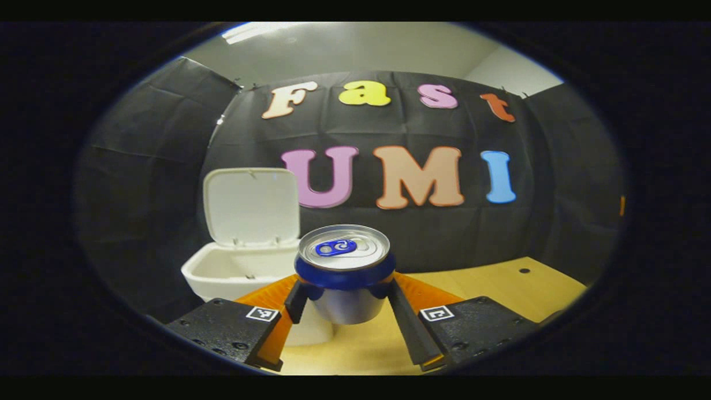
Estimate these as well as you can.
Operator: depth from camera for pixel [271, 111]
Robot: 74.5 cm
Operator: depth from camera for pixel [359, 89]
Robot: 72.3 cm
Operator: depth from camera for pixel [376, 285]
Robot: 10.2 cm
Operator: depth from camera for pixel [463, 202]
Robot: 61.4 cm
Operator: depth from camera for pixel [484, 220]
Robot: 60.8 cm
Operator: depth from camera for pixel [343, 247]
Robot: 11.7 cm
